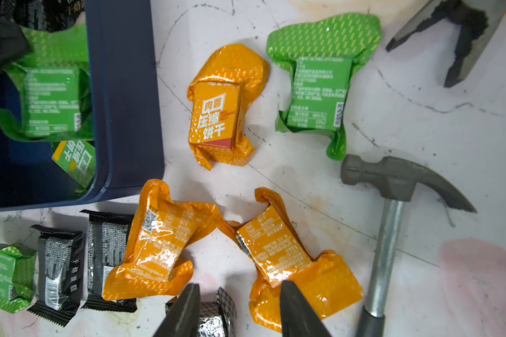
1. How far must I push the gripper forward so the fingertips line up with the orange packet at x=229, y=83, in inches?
About 3.8 inches along the axis.
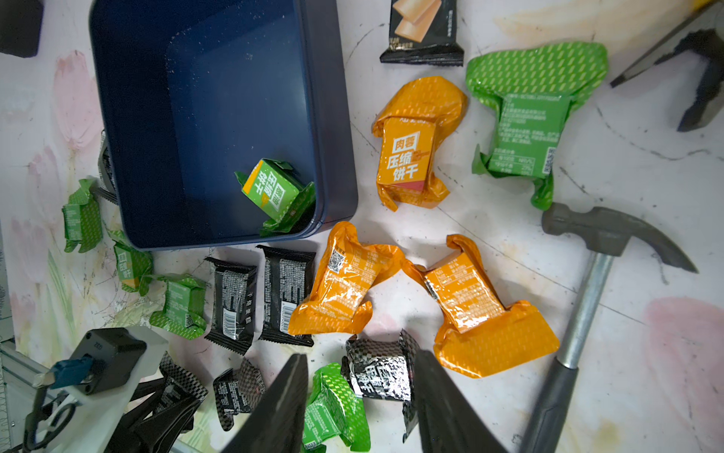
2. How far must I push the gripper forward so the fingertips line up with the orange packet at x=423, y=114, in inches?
About 4.4 inches along the axis.
